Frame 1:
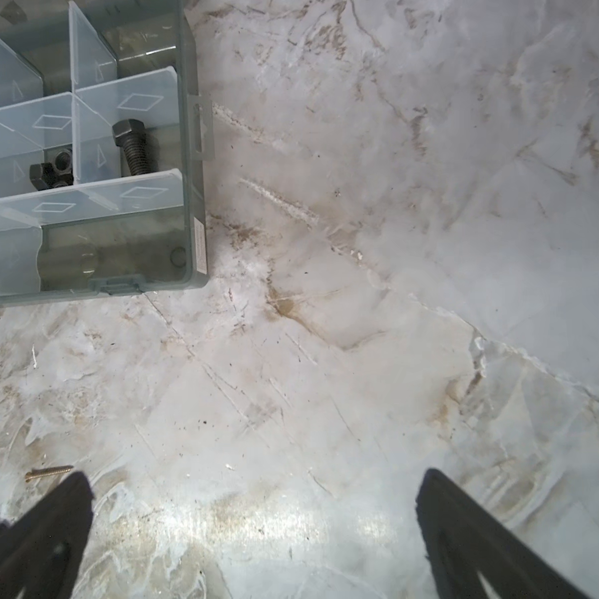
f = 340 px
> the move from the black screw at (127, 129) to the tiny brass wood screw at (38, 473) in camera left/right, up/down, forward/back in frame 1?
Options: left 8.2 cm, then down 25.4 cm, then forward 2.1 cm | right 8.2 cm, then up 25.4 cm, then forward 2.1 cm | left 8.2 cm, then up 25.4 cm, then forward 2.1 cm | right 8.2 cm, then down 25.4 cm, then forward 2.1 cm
left 8.2 cm, then down 25.4 cm, then forward 2.1 cm
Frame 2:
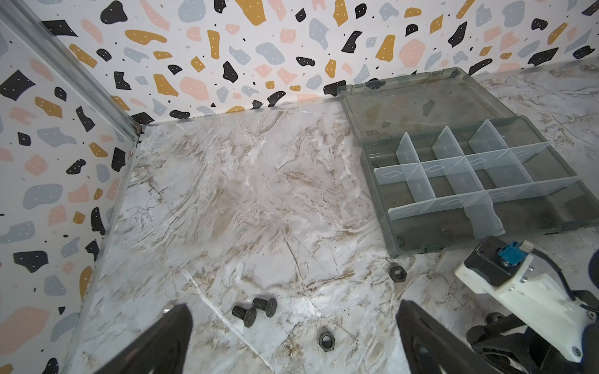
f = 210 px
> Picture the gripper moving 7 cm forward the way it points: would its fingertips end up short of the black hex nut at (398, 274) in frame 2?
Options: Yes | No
Yes
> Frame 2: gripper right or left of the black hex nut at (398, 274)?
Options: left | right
left
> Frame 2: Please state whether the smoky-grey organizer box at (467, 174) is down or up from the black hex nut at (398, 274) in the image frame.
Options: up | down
up
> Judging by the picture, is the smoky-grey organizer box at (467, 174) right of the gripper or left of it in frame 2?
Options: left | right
right
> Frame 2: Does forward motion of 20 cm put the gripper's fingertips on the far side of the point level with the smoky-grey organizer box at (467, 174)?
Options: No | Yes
No
